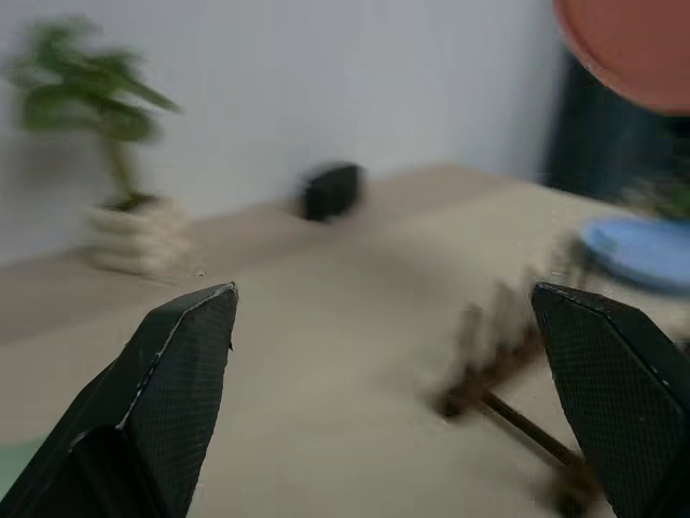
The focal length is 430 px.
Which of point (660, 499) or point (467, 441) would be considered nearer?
point (660, 499)

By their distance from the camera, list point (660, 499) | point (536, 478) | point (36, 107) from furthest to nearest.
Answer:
point (36, 107)
point (536, 478)
point (660, 499)

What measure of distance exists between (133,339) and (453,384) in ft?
1.01

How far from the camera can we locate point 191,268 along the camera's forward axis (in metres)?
0.52

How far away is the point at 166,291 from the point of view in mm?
470

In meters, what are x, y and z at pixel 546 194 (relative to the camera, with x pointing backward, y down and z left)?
(-0.804, -0.123, -0.377)

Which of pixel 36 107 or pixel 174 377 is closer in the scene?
pixel 174 377

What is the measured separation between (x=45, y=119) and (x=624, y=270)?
63.0 centimetres

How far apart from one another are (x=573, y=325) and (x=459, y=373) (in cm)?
28.8

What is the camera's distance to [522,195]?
2.603ft

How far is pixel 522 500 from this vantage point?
0.26 metres

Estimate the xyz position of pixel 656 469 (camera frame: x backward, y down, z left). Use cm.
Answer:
(-6.3, 3.1, -4.6)

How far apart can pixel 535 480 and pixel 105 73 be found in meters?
0.53

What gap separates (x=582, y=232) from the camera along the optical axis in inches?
23.73

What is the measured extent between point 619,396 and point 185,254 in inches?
21.54

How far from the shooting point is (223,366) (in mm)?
94

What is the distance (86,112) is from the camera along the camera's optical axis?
47.0 centimetres

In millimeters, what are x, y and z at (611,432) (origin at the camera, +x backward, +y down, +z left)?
(-73, 30, -46)

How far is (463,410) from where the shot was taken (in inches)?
12.24

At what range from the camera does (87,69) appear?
17.11 inches

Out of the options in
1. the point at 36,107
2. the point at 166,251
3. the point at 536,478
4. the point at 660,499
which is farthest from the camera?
the point at 166,251

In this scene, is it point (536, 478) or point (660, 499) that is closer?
point (660, 499)

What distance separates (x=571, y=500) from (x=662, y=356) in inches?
9.38
